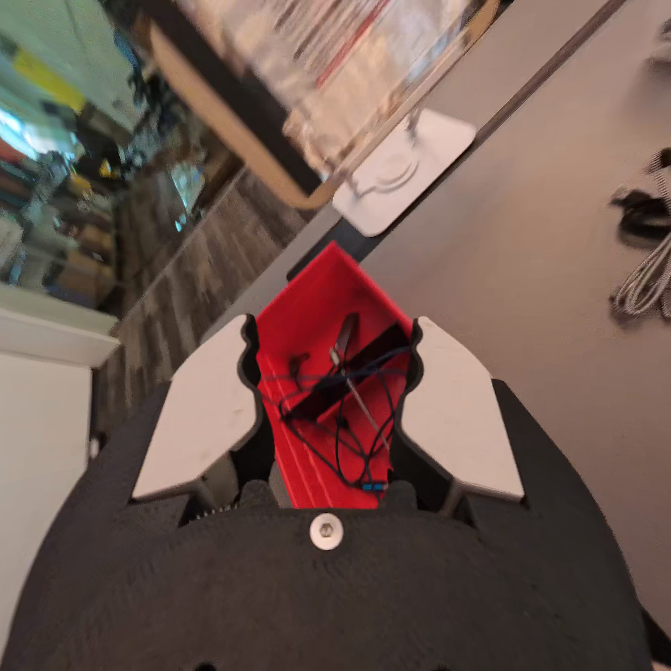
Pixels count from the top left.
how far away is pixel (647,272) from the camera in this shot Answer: 27 centimetres.
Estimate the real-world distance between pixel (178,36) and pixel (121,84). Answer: 606 centimetres.
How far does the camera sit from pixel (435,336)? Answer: 11 centimetres.
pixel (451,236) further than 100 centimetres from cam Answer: No.
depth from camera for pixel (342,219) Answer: 54 centimetres.
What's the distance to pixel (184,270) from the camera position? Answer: 250 centimetres.
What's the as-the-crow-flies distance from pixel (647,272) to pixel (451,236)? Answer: 21 centimetres.
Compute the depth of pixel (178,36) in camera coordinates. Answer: 27 centimetres.
